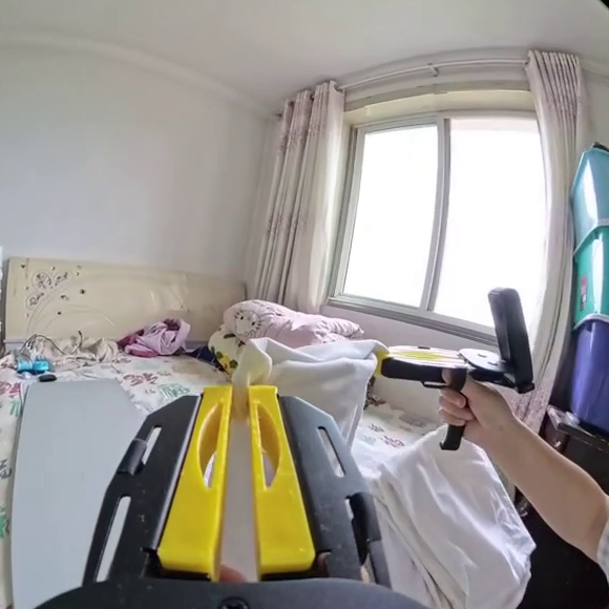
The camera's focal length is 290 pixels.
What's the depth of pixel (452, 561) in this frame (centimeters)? 34.2 cm
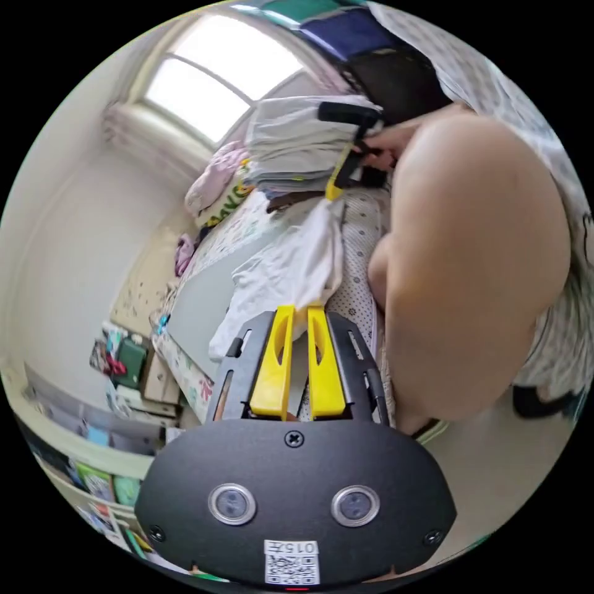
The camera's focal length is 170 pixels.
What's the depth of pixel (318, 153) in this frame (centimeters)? 35.9 cm
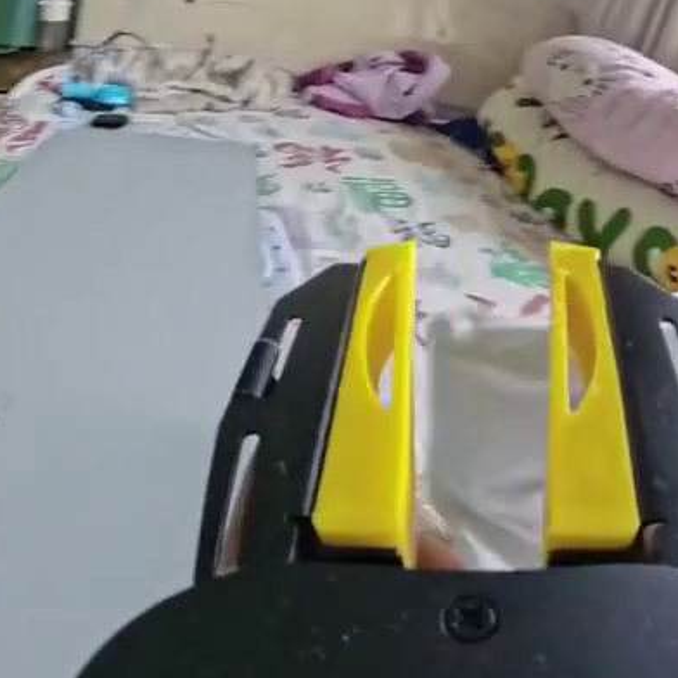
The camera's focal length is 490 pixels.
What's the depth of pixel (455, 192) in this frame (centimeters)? 109.8 cm
